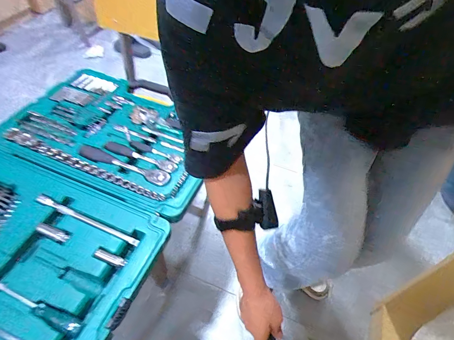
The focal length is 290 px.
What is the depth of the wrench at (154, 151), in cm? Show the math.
Opposite edges: (129, 142), (182, 161)
True size across the line of sight ≈ 14.2 cm
Apparent size = √((182 - 129)² + (161 - 142)²) = 56 px
Depth = focal length × true size / apparent size = 290 × 14.2 / 56 = 73.5 cm
